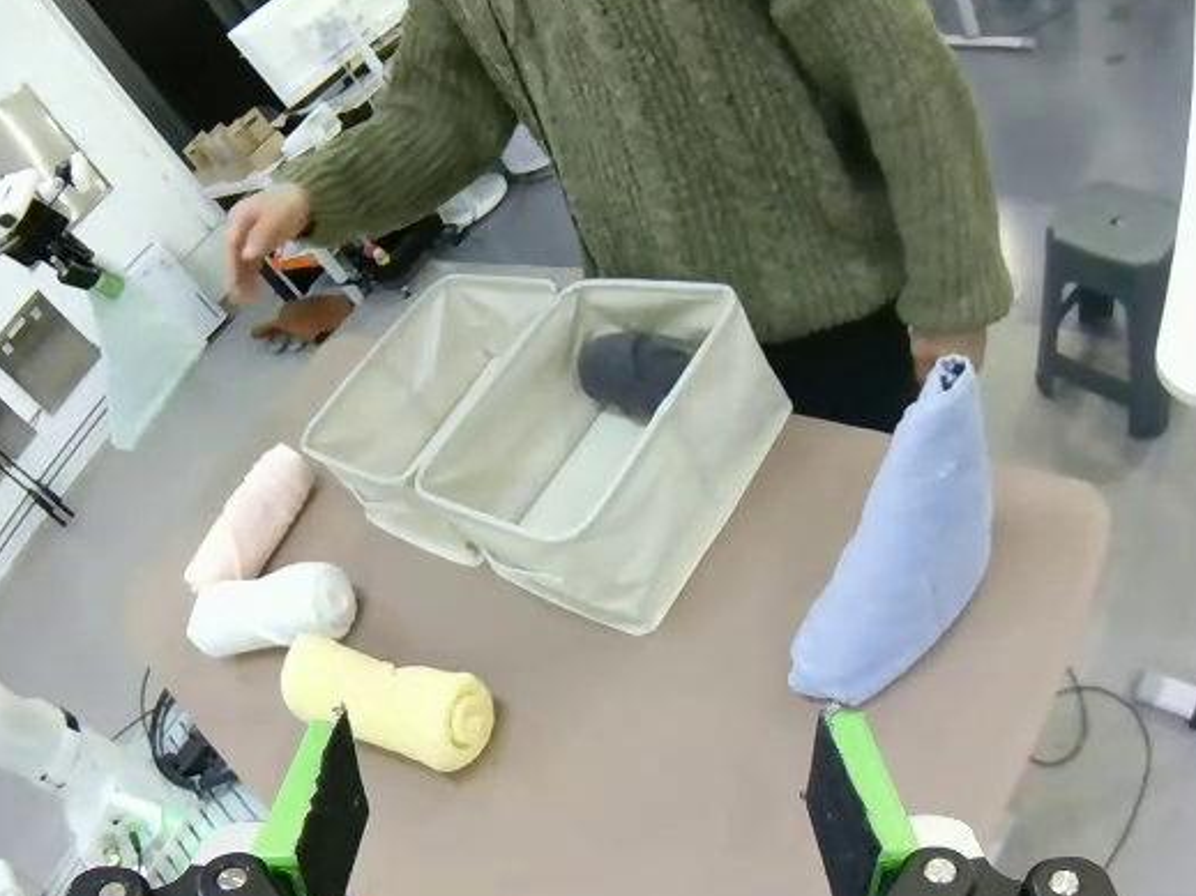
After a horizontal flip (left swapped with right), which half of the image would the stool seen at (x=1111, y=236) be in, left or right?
left

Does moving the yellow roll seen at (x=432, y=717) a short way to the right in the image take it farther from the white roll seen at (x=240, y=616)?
yes

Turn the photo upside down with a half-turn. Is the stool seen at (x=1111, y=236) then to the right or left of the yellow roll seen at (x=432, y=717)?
left

